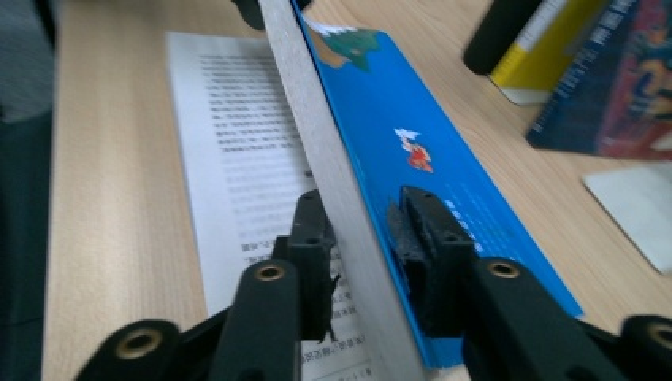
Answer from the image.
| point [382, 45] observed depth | 0.275 m. |
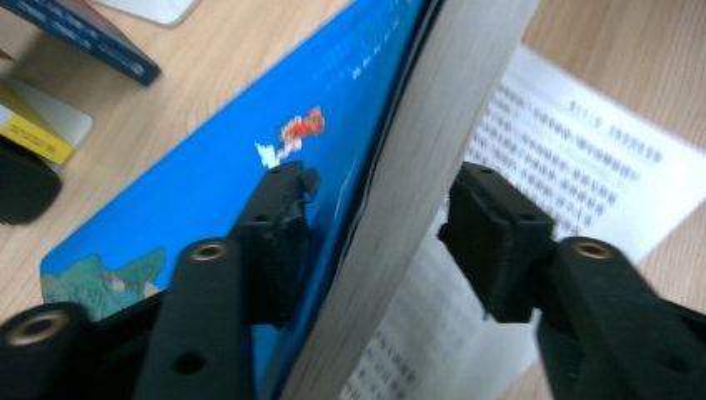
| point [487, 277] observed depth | 0.083 m. |
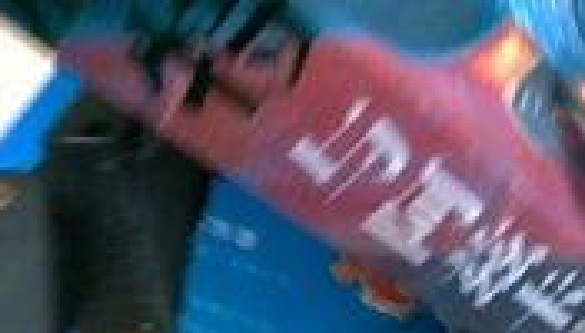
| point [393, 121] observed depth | 0.088 m. |
